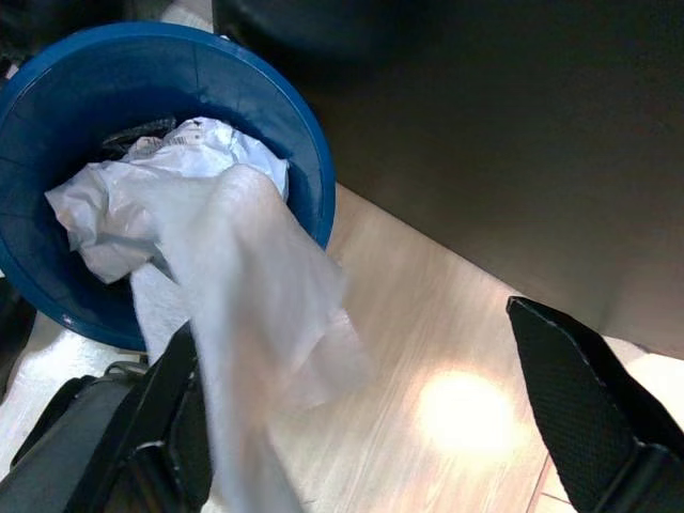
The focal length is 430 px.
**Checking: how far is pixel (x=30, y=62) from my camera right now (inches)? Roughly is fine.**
14 inches

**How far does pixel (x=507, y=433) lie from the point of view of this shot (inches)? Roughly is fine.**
29 inches

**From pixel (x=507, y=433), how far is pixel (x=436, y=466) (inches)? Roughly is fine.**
5 inches

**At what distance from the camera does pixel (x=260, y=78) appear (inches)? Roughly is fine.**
16 inches

